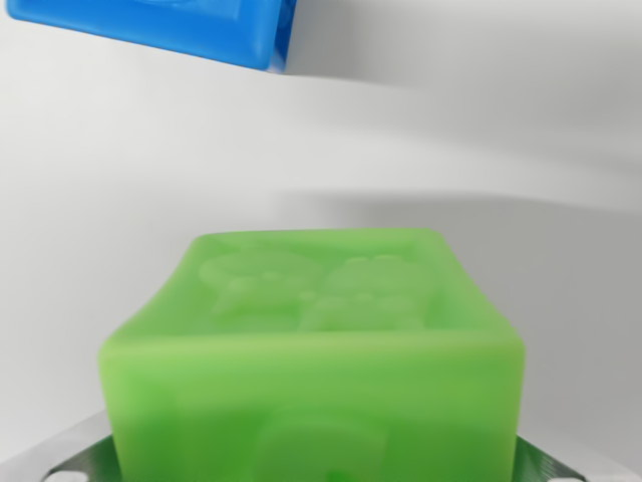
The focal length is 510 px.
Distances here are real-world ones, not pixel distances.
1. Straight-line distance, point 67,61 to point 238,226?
It's about 7.0 centimetres.
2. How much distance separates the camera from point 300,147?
15.9 centimetres.
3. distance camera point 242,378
That's 7.0 centimetres.
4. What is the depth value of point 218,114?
It's about 15.7 centimetres away.
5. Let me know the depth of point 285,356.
Point 285,356 sits about 6.9 centimetres away.
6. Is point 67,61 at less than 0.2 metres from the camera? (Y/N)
Y.
